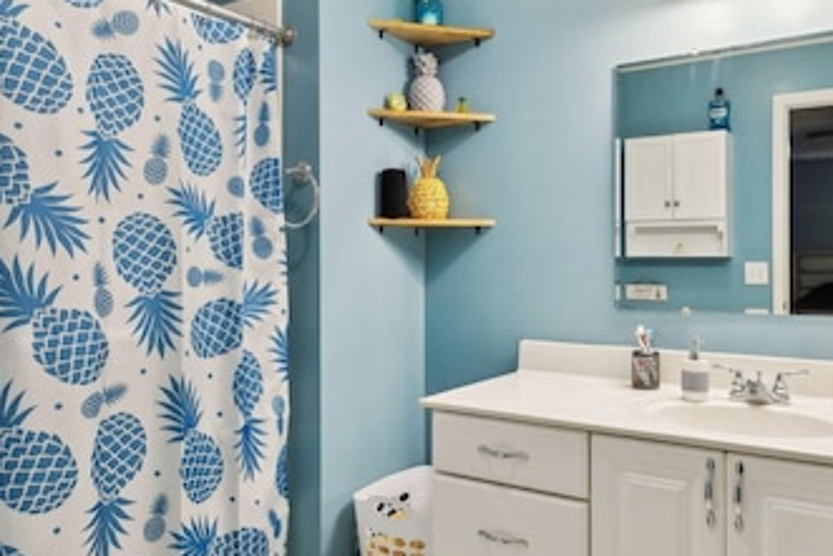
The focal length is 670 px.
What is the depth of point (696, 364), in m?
1.817
